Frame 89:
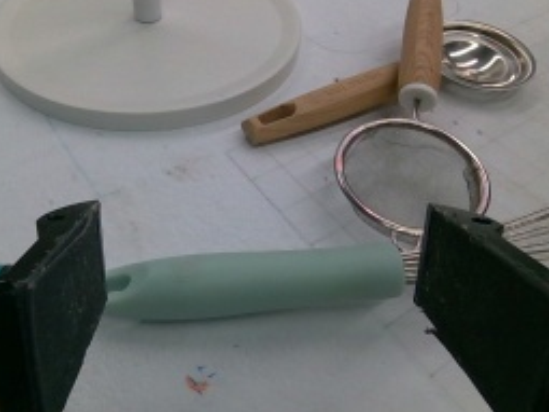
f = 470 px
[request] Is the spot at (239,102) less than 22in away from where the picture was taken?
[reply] yep
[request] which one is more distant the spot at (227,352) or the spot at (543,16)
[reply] My answer is the spot at (543,16).
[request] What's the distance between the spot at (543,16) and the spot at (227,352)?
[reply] They're about 14.6in apart.
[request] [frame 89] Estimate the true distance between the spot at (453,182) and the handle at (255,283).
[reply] Around 5.3in.
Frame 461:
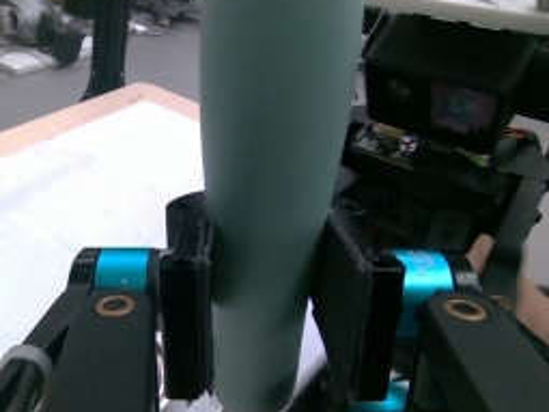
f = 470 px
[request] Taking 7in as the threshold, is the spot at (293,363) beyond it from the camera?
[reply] nope
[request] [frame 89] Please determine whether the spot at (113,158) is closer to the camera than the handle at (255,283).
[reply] nope
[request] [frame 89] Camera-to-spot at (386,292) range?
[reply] I'd estimate 7.3in.
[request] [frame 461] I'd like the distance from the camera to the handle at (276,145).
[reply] Maybe 3.2in.
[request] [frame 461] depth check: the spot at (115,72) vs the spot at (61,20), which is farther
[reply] The farther one is the spot at (61,20).
